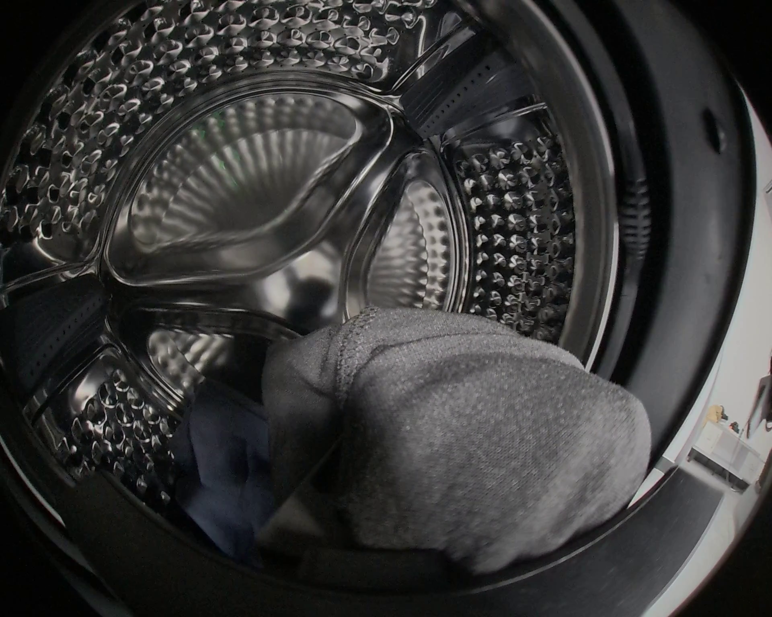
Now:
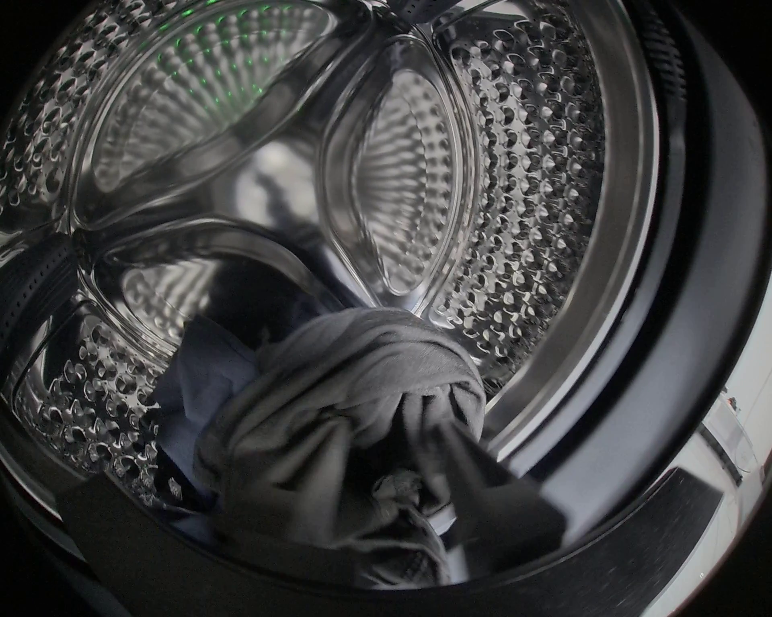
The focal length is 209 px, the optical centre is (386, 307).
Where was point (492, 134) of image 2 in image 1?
[484, 237]
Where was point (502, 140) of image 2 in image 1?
[493, 243]
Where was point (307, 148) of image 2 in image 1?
[334, 260]
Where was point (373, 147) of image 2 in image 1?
[386, 257]
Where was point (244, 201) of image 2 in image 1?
[277, 298]
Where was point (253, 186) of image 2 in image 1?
[286, 288]
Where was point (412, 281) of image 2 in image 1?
hidden
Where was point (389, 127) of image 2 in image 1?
[400, 238]
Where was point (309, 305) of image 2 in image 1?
hidden
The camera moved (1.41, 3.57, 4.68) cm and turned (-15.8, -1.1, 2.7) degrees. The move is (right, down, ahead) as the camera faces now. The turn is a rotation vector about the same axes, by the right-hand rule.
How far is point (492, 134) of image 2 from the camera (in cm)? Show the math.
Match in image 1: (484, 237)
Lens distortion: too large to triangulate
Estimated depth ≈ 20.0 cm
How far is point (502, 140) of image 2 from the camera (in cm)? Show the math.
Match in image 1: (493, 243)
Lens distortion: too large to triangulate
Estimated depth ≈ 19.4 cm
